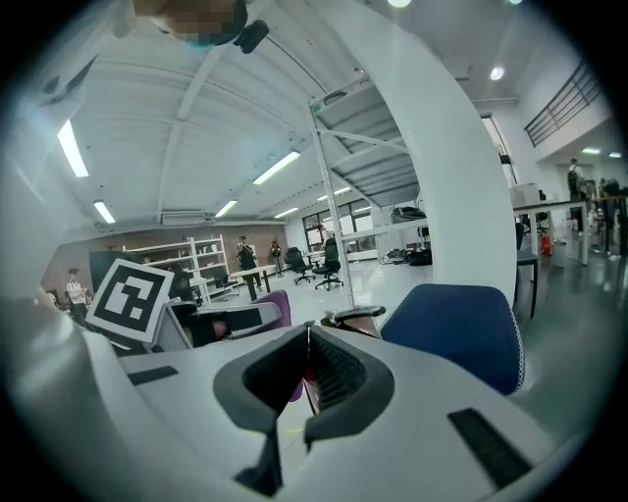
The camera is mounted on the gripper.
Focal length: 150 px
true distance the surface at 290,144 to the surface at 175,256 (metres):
4.28
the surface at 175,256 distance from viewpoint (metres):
3.42
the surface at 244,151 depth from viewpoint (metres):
2.20
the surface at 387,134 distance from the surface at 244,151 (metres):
2.32
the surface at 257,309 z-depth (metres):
0.15
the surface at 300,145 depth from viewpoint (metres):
2.34
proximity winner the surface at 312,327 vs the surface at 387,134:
surface at 312,327
